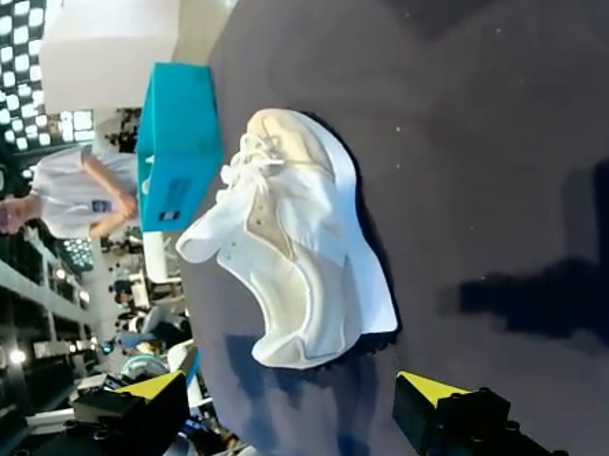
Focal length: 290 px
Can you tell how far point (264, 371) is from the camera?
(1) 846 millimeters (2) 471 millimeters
(2) 471 millimeters

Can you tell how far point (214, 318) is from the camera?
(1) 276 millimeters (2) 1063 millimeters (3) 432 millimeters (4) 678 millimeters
(4) 678 millimeters

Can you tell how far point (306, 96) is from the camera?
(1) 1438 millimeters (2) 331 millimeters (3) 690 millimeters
(2) 331 millimeters

